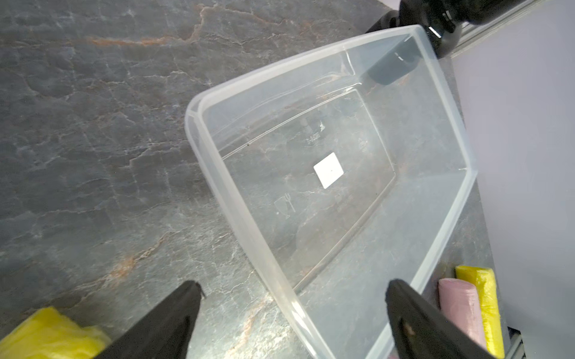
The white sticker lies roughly 7.1 inches from the fingertips.
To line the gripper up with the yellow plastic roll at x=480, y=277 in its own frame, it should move 12.8 inches to the right and 8.3 inches down.
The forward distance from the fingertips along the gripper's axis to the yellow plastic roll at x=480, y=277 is 6.7 inches.
